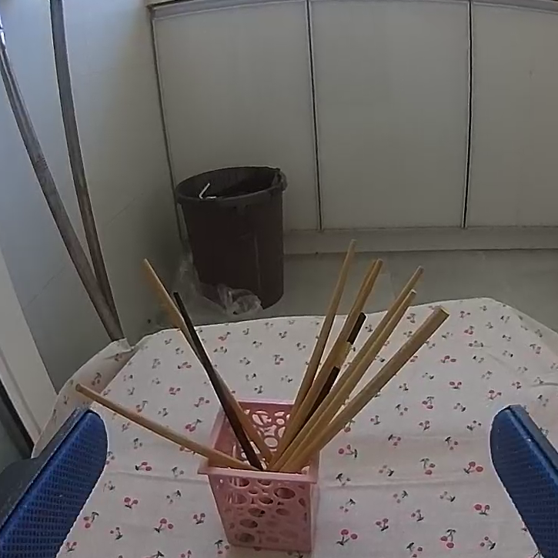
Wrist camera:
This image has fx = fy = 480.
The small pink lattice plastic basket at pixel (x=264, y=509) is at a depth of 302 mm.
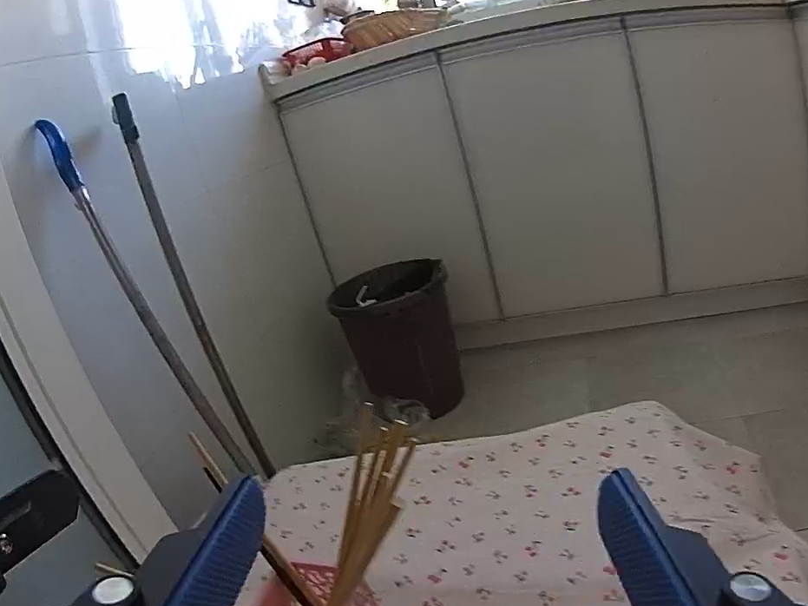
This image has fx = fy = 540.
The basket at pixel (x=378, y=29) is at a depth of 1109 mm.
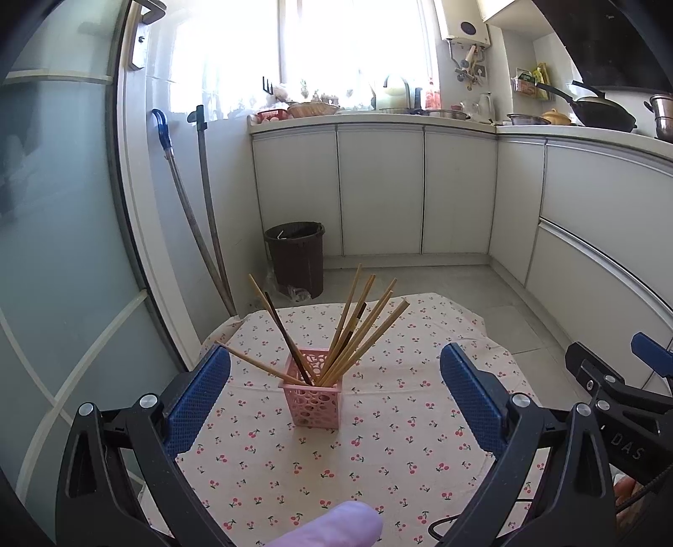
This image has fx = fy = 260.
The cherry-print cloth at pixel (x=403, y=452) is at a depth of 284 mm.
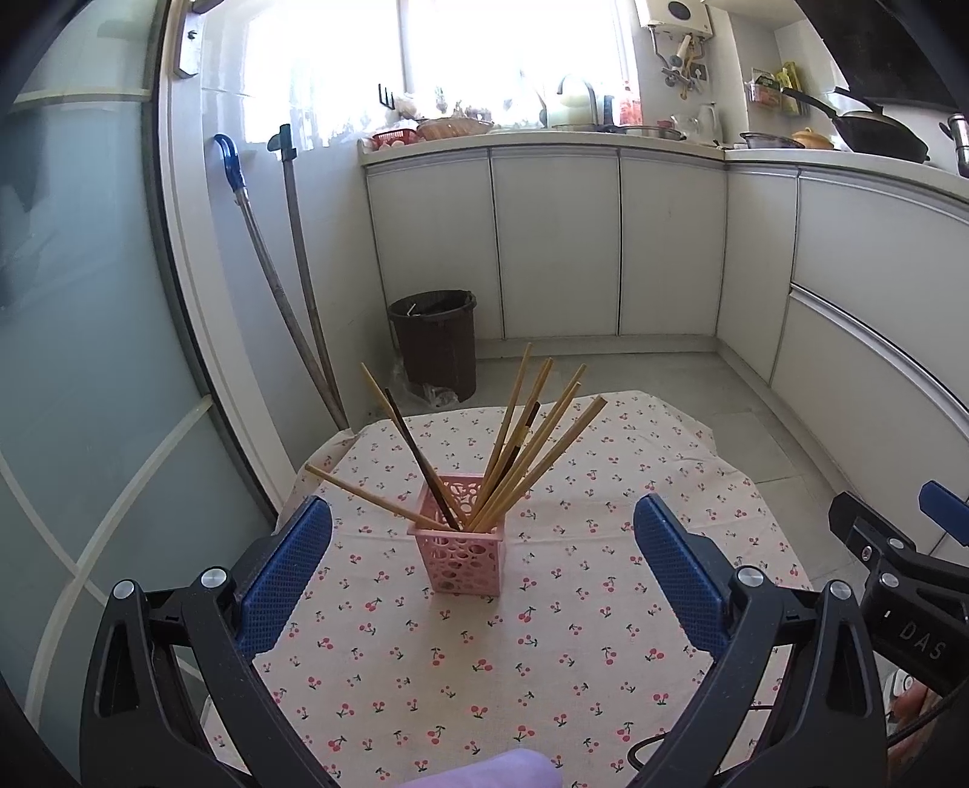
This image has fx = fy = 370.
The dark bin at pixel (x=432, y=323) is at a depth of 970 mm.
